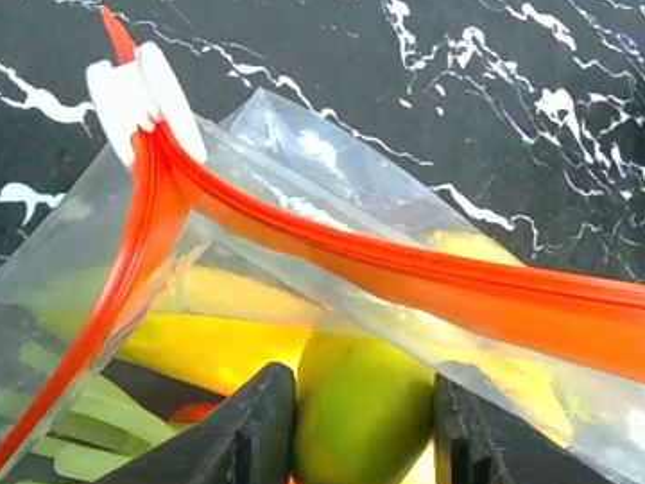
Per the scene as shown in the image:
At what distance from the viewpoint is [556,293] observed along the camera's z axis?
9.1 cm

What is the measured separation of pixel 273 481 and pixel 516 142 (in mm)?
331

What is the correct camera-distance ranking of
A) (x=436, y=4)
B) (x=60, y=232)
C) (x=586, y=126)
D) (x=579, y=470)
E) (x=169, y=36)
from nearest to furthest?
(x=579, y=470), (x=60, y=232), (x=169, y=36), (x=436, y=4), (x=586, y=126)

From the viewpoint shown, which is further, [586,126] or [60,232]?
[586,126]

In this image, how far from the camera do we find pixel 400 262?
101 millimetres

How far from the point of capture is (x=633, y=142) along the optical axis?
0.507 m

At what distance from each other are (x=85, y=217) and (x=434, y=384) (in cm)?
15.7

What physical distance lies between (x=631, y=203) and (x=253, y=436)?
0.439m

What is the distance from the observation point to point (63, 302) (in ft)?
0.782

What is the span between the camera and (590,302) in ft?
0.292

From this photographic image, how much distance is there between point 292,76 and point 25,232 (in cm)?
13.3

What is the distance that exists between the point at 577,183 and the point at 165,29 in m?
0.263

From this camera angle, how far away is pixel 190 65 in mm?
306

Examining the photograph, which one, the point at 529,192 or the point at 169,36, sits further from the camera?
the point at 529,192

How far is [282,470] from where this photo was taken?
13.6 cm

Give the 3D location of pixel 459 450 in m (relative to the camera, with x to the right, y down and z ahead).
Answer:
(0.019, 0.029, 0.103)

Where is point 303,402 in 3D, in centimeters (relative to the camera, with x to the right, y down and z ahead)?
(-0.3, 2.9, 14.0)

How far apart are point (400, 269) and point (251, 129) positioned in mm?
219

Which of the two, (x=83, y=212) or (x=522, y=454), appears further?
(x=83, y=212)

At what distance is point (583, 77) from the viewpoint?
1.582 ft

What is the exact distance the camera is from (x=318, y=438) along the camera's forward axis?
13.4cm

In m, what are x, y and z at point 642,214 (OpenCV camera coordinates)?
(0.212, -0.019, 0.496)

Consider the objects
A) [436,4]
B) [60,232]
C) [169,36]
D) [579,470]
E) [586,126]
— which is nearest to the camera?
[579,470]
